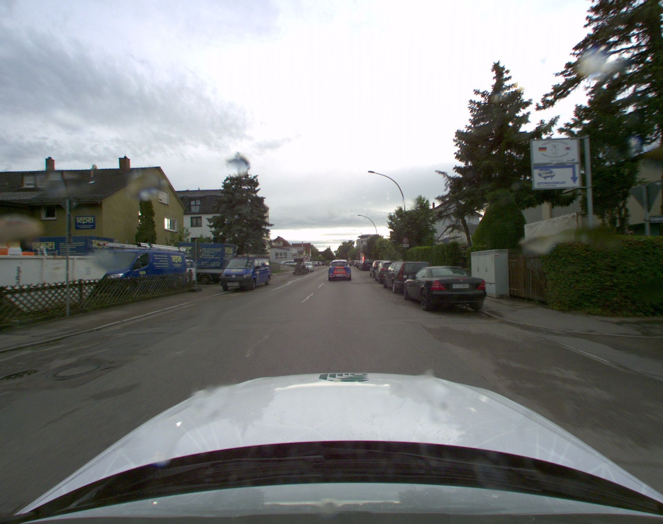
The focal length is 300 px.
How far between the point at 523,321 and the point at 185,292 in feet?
52.0

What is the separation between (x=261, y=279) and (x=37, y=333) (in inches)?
483

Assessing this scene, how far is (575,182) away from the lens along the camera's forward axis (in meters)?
7.73

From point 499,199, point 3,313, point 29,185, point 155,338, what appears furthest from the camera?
point 29,185

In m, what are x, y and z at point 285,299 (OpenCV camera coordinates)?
(-1.80, 1.47, 11.69)

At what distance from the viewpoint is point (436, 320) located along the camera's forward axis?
702 cm

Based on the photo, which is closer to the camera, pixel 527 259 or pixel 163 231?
pixel 527 259

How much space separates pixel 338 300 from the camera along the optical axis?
1094 centimetres

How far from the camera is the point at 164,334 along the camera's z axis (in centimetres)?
683

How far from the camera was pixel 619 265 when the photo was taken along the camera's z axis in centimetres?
677

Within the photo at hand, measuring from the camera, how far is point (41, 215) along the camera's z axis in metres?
22.7

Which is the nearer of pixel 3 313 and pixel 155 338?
pixel 155 338

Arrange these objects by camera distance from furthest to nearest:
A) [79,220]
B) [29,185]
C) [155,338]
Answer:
[29,185] > [79,220] > [155,338]

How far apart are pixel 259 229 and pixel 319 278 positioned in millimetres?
10130

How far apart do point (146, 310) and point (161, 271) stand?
18.1ft

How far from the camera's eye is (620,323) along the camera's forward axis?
6.16 meters

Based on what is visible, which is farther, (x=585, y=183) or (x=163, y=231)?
(x=163, y=231)

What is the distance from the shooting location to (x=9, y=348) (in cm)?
642

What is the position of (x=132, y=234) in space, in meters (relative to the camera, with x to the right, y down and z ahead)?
(-17.01, -2.34, 25.91)

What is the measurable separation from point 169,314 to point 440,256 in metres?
14.1

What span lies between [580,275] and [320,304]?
23.9ft

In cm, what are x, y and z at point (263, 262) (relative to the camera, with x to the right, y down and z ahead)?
(-460, 2, 2046)

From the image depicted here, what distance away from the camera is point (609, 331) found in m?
5.75
